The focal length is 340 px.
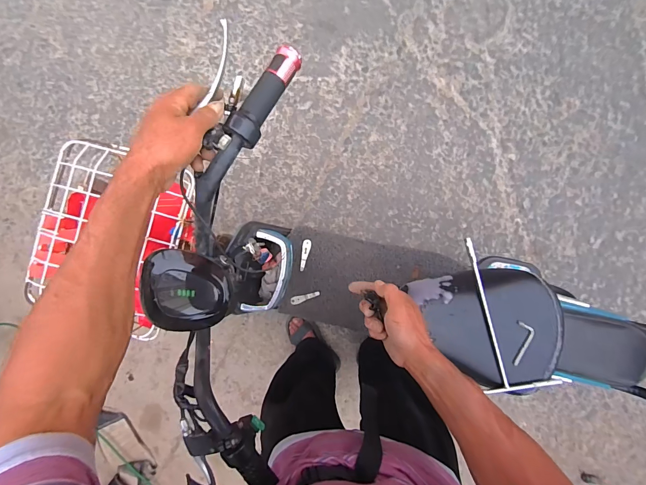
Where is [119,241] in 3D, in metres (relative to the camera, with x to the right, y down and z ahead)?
(-0.202, -0.001, 0.324)

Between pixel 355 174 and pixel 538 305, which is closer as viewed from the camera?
pixel 538 305

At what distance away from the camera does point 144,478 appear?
54.20 inches

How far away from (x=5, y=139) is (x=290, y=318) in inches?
61.42

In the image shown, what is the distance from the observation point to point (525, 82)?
1306 mm

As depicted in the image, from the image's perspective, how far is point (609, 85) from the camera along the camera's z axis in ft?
4.202

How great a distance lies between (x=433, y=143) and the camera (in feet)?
4.353

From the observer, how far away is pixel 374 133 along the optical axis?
1348mm

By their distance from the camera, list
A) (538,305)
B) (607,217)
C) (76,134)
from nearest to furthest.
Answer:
1. (538,305)
2. (607,217)
3. (76,134)

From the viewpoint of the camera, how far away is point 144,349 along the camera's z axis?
146.5 cm

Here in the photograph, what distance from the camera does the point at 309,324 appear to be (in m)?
1.324

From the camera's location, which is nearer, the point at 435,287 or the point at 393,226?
the point at 435,287

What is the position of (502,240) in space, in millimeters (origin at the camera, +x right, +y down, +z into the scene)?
(669, -6, 1306)

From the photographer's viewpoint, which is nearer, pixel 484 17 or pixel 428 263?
pixel 428 263

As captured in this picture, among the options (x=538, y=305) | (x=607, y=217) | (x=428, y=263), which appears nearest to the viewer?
(x=538, y=305)

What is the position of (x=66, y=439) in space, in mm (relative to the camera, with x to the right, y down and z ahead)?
(-195, 150, 242)

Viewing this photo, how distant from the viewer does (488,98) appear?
52.11 inches

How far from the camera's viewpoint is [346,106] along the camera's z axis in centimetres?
136.3

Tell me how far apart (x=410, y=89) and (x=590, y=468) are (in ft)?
5.162

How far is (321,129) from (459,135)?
526 mm

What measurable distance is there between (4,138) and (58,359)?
6.080ft

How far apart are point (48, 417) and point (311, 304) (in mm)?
820

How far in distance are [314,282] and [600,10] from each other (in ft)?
4.635
